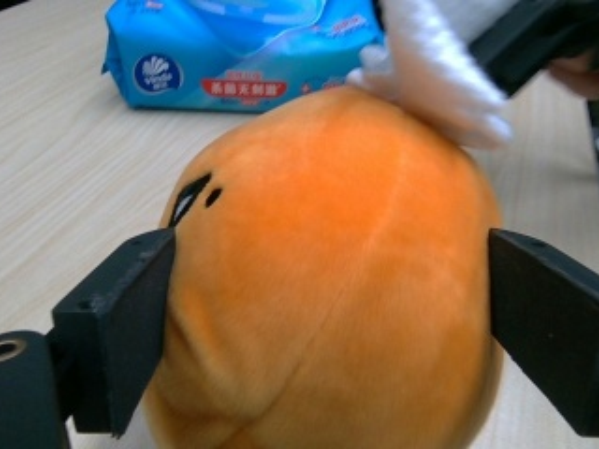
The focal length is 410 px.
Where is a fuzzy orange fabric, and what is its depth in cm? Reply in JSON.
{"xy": [334, 352], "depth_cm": 7.1}
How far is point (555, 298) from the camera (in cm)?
7.3
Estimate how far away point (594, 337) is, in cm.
6.5
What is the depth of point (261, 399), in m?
0.07
